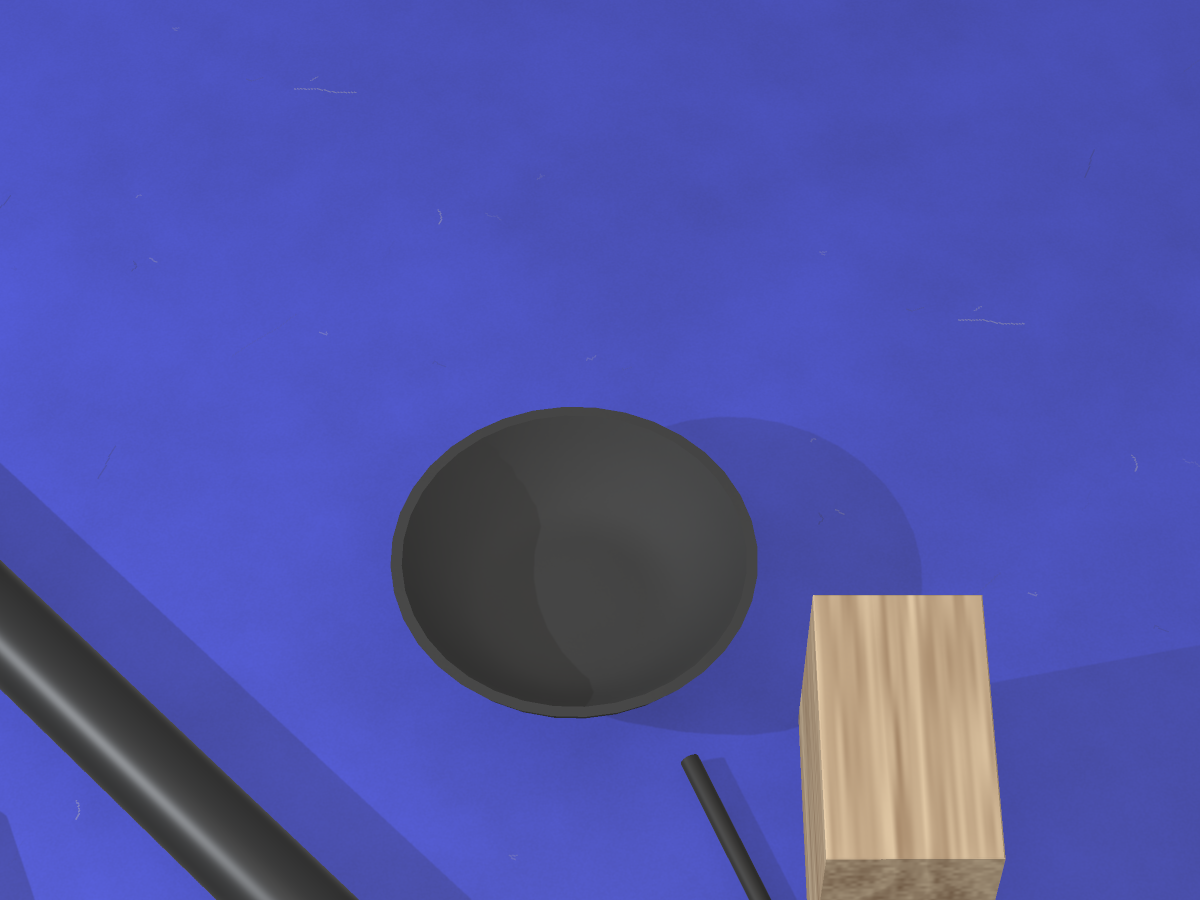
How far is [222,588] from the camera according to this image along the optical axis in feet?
2.703

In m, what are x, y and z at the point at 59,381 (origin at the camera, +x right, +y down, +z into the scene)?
(-0.156, -0.020, 0.863)

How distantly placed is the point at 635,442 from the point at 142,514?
140 millimetres

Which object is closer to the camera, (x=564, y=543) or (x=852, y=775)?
(x=852, y=775)

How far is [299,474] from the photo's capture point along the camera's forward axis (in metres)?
0.845

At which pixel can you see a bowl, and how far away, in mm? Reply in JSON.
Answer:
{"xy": [574, 562], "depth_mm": 824}

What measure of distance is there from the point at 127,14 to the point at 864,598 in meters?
0.339

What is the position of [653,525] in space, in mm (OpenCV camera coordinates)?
(15, 21, 828)

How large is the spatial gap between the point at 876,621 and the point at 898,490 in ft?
0.341

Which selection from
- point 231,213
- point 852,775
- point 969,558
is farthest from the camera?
point 231,213

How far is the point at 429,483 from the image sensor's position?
32.01 inches

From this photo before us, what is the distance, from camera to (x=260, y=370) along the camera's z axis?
86.6 cm

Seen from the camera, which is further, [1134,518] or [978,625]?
[1134,518]

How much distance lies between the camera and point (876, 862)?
710mm

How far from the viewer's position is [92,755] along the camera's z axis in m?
0.771

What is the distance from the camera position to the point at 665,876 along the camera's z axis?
30.51 inches

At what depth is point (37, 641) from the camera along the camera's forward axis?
0.785 m

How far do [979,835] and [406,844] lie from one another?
0.513ft
